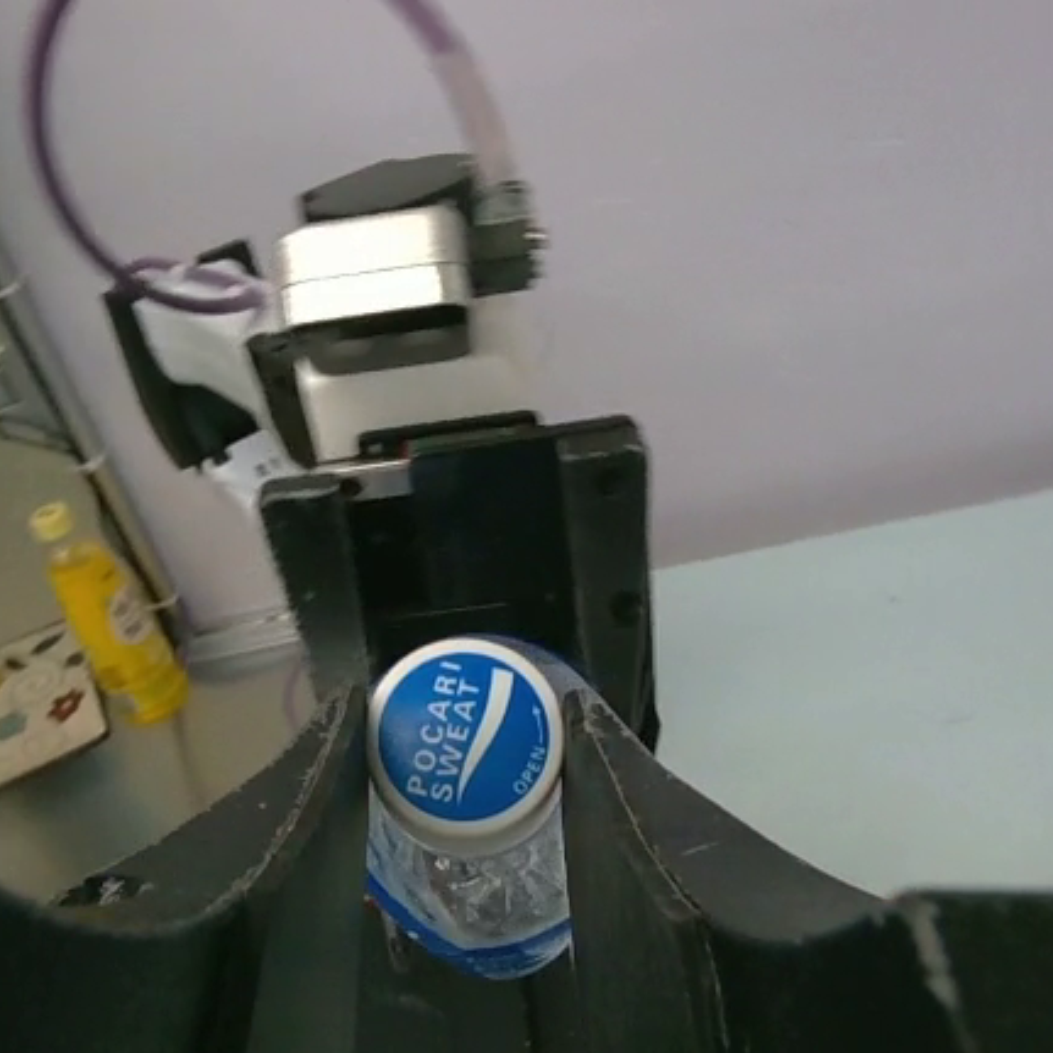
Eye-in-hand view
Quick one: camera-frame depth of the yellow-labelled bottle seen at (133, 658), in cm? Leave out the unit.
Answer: 83.5
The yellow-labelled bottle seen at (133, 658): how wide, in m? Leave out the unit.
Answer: 0.064
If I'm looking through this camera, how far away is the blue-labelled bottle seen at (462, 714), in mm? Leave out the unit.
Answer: 136
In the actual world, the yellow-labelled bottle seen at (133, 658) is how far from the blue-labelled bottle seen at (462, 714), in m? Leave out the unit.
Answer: 0.761
